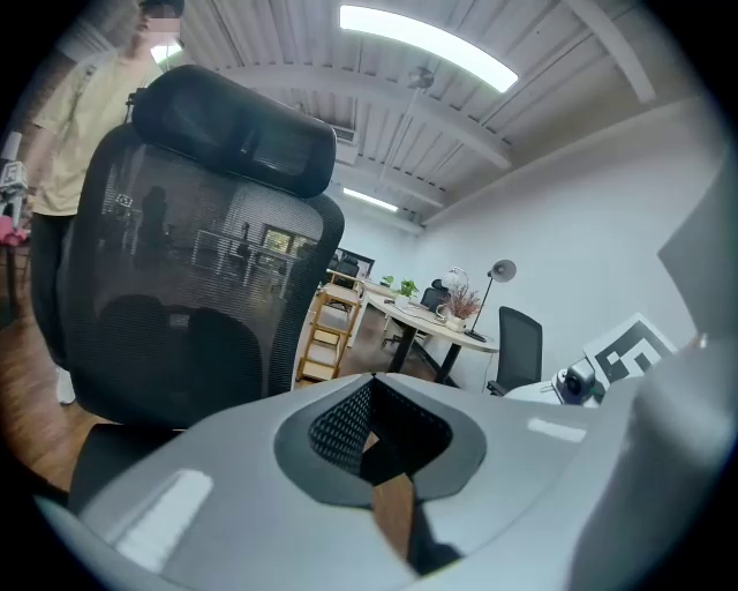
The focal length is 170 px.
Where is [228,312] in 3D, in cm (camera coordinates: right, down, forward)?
(-23.0, 3.7, 23.8)

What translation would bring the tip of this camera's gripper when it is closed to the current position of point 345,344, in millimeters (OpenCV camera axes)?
(-175, 321, 1038)

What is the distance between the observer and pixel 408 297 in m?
1.147

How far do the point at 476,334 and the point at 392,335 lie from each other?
209.2 centimetres

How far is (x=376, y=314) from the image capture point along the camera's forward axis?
14.376ft

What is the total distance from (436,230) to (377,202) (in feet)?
4.548

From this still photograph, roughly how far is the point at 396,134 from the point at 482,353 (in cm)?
311.7

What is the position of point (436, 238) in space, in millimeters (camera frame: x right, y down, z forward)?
(1363, -1054, 3367)

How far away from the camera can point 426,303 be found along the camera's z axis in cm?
266.3

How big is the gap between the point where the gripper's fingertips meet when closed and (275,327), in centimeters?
25.6

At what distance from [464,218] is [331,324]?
2.657m

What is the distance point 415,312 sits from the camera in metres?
1.126

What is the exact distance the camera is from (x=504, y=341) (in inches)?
25.86

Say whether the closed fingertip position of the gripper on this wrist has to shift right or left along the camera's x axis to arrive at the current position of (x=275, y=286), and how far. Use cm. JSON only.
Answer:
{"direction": "left", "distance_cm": 17.8}

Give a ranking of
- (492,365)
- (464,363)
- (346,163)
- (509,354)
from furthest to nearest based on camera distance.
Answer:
1. (346,163)
2. (464,363)
3. (492,365)
4. (509,354)

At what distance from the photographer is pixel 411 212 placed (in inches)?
185.80

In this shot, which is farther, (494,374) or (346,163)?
(346,163)

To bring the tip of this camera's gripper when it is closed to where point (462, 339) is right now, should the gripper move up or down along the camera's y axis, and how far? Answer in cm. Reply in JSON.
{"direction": "down", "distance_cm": 19.0}

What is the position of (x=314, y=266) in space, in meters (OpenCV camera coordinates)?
(-0.111, -0.047, 0.336)

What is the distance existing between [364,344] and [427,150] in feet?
10.050

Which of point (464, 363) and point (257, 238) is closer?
point (257, 238)

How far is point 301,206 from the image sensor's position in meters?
0.305

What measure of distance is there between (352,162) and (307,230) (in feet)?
10.441

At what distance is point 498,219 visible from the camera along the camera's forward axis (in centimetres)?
175.6

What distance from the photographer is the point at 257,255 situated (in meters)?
0.265

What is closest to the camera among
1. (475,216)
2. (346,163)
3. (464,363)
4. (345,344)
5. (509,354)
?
(509,354)

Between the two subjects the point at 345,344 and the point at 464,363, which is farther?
the point at 464,363
